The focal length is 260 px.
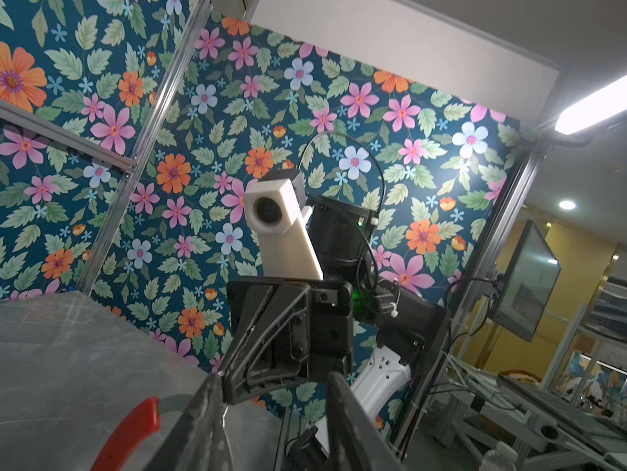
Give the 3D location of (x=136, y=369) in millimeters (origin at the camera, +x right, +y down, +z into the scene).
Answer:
(-410, 290, 554)

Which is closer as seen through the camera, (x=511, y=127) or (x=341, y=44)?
(x=511, y=127)

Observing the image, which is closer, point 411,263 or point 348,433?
point 348,433

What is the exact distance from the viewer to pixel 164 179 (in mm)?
778

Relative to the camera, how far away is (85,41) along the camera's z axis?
0.511m

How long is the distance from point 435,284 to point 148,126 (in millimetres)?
945

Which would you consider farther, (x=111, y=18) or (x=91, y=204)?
(x=91, y=204)

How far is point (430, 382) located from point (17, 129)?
107.1 centimetres

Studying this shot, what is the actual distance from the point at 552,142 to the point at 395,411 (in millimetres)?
722

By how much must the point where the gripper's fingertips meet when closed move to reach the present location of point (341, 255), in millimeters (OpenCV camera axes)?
(41, -32, 186)

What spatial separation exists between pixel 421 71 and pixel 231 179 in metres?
0.647

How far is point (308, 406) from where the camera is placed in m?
0.735

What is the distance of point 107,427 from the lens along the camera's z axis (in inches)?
15.89

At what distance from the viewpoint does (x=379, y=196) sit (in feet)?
2.501

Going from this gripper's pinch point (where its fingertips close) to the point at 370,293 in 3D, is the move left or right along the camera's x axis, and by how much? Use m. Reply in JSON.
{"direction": "right", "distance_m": 0.077}

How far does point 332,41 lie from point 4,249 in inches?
40.15

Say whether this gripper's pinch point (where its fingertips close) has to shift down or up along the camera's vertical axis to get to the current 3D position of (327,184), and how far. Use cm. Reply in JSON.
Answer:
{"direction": "up", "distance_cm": 18.7}

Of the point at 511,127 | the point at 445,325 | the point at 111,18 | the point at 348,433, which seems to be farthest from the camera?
the point at 511,127

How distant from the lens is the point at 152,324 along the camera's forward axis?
0.754 m

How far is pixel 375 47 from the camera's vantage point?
848 mm

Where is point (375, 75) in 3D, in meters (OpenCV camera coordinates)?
(0.167, -0.419, 0.775)

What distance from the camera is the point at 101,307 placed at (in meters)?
0.684

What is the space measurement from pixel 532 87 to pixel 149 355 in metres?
1.276

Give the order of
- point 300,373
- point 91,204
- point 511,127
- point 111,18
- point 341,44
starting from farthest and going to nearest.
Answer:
point 341,44
point 511,127
point 91,204
point 111,18
point 300,373

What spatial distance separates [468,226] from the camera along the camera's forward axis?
0.759 metres

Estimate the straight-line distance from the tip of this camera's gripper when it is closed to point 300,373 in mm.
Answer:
107

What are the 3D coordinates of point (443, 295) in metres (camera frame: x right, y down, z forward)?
(0.334, 0.148, 0.750)
